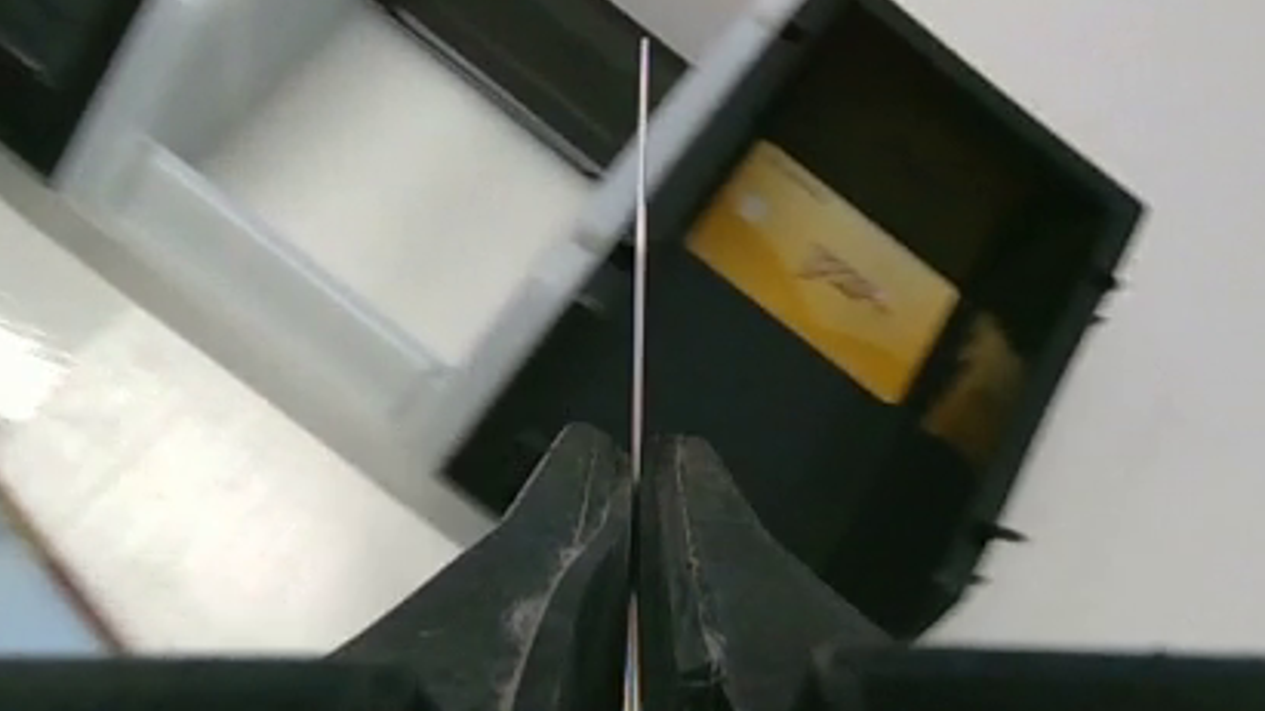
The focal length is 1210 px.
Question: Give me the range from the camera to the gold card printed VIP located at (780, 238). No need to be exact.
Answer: About 0.40 metres

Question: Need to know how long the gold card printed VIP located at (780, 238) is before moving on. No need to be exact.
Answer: About 0.09 metres

